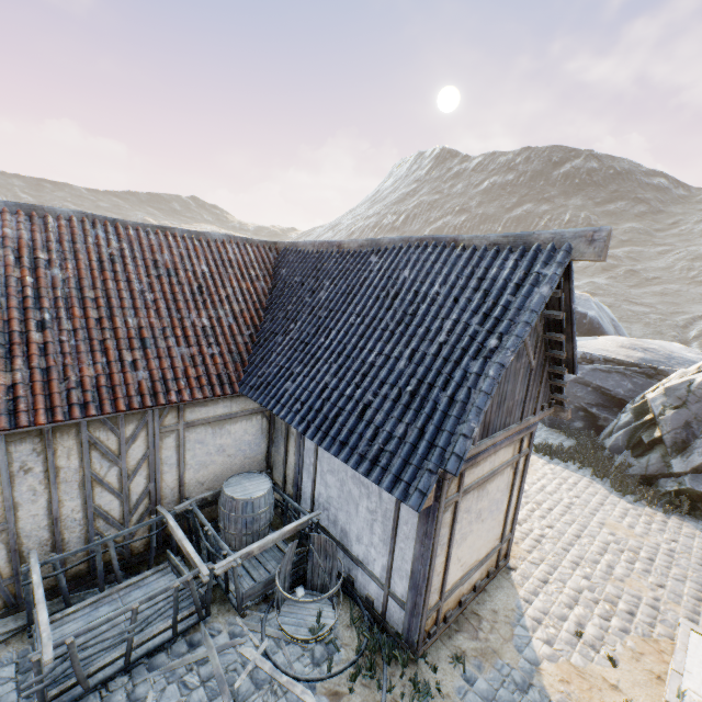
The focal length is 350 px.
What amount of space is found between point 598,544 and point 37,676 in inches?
383

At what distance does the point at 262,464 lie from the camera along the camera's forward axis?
7.62 m

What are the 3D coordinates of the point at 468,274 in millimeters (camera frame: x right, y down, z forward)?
(1752, -1133, 5215)

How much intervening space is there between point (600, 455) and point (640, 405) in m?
2.25

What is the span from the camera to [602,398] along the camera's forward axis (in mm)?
13938

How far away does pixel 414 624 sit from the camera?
199 inches

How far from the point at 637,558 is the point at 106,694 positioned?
31.5ft

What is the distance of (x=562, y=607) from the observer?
6125mm

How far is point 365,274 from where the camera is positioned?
664 cm

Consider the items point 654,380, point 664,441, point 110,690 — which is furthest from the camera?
point 654,380

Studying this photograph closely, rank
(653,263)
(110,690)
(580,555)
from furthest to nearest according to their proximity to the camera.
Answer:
(653,263), (580,555), (110,690)

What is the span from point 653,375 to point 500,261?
514 inches

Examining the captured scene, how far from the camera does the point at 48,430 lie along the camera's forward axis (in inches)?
196

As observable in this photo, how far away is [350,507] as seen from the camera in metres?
5.93

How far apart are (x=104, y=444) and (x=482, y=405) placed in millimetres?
5638

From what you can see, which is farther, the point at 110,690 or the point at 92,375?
the point at 92,375

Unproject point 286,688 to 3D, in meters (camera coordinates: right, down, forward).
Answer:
(-0.83, 4.38, 4.56)

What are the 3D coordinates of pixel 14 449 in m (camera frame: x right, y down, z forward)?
(-4.60, 1.34, 4.80)

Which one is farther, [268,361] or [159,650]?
[268,361]

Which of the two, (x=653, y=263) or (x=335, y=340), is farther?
(x=653, y=263)

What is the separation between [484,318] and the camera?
4.63 meters

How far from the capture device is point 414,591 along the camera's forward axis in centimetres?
495

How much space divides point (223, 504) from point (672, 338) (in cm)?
4250
